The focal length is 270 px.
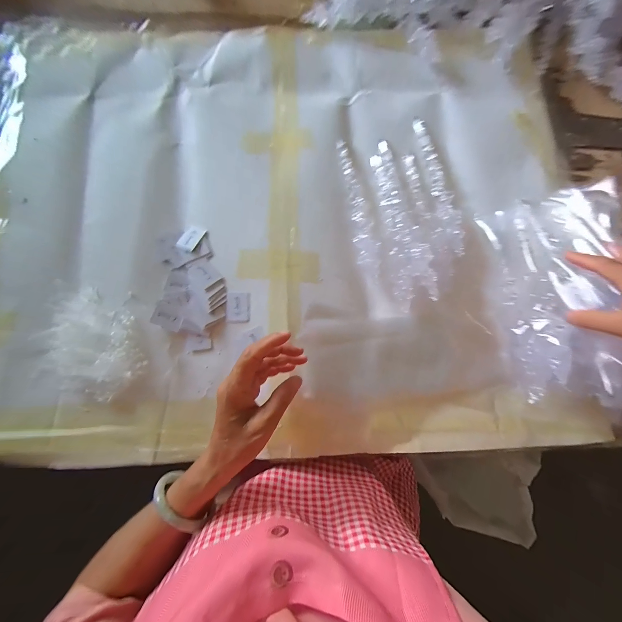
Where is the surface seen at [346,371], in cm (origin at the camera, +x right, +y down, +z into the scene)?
(4.8, 8.3, 37.6)

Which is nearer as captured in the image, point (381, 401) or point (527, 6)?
point (381, 401)

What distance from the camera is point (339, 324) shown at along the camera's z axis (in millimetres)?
379

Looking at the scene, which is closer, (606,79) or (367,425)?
(367,425)

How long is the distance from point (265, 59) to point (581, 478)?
980mm

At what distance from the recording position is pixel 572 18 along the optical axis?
19.15 inches

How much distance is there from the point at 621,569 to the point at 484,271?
55.8cm

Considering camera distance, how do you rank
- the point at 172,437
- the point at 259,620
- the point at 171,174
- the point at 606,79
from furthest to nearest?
1. the point at 606,79
2. the point at 171,174
3. the point at 172,437
4. the point at 259,620

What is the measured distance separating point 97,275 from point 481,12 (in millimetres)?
782

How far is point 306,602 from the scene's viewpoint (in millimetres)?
202

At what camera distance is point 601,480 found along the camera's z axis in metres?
0.501

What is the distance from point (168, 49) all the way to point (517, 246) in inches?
27.13

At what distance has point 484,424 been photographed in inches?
14.44

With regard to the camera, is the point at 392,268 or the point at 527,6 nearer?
the point at 392,268

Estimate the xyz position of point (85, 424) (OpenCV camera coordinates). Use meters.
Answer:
(-0.306, 0.153, 0.371)

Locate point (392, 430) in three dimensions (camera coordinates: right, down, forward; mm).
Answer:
(109, 160, 365)

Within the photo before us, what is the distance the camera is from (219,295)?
1.260 feet

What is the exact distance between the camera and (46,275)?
39.9cm

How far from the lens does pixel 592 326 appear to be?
299mm

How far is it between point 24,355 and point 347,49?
0.724m

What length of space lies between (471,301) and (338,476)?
11.73 inches

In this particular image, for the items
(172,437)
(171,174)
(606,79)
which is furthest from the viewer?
(606,79)

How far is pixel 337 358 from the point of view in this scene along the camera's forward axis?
1.233 ft
